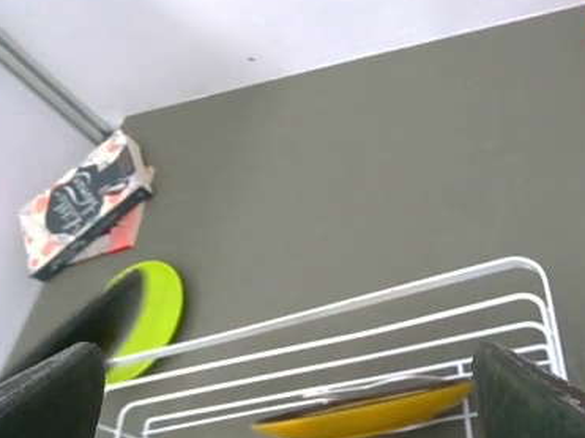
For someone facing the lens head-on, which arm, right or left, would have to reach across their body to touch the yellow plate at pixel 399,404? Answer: Right.
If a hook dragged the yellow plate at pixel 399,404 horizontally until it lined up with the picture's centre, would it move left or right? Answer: Left.
